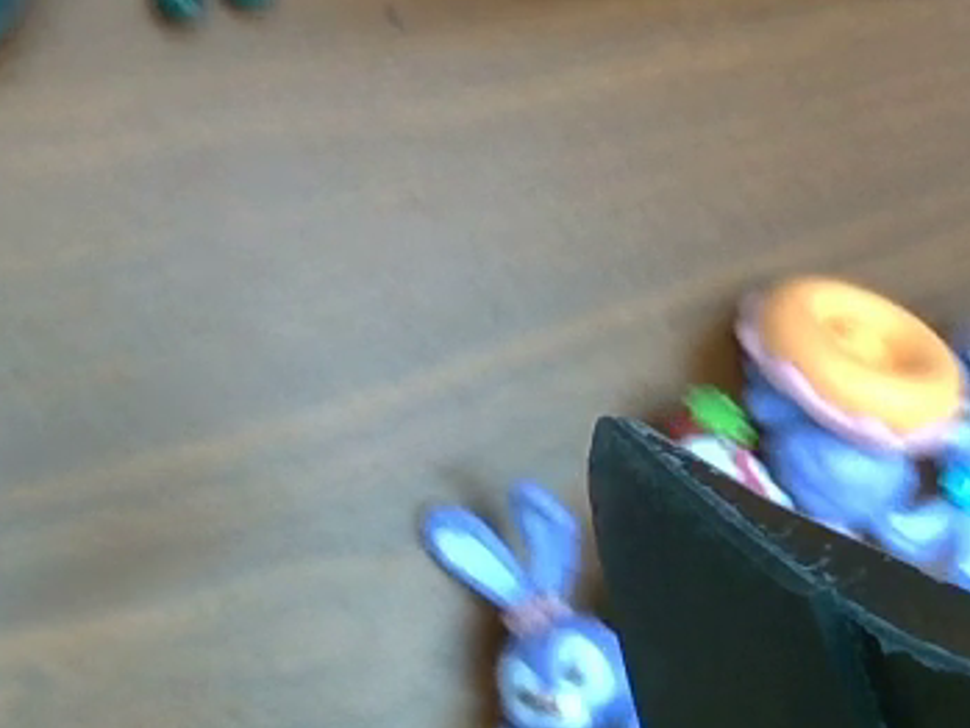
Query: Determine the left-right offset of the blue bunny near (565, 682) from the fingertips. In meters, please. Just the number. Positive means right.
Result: 0.064
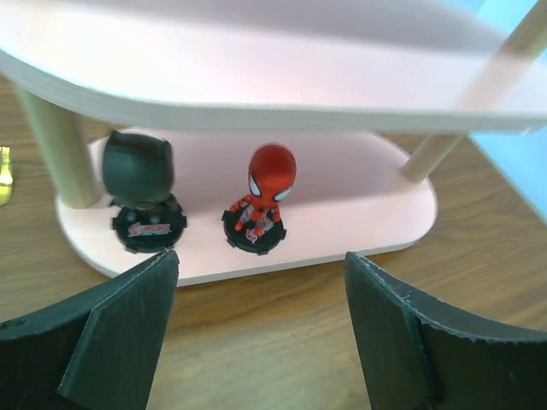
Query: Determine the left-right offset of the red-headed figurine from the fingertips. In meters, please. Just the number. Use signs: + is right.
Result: -0.013
